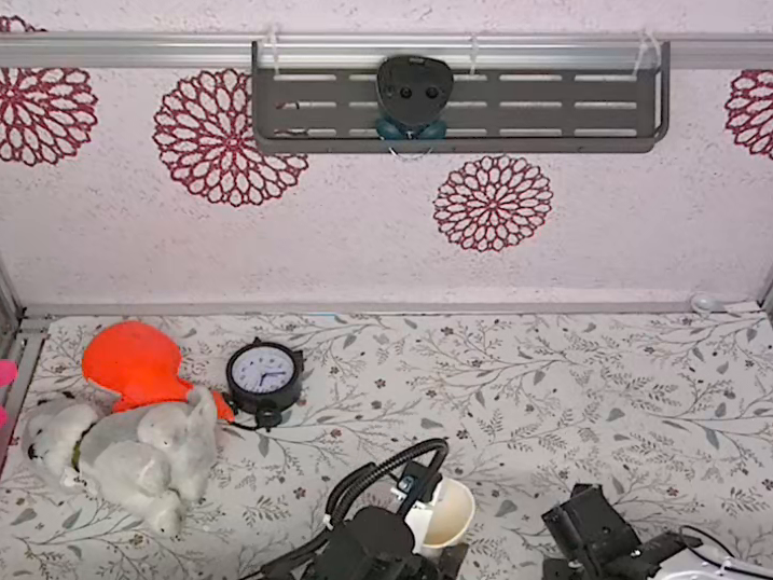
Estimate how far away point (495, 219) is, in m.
1.174
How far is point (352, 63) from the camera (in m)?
0.938
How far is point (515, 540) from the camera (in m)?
0.992
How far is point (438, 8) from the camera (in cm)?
93.1
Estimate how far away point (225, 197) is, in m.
1.133
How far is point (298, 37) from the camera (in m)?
0.934
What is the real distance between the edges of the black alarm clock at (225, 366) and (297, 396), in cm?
11.2
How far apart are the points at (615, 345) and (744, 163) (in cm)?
30.1
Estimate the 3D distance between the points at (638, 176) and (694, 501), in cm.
45.0
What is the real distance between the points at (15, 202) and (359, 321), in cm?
51.8
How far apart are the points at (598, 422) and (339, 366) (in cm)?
37.5
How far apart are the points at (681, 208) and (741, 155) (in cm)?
10.4
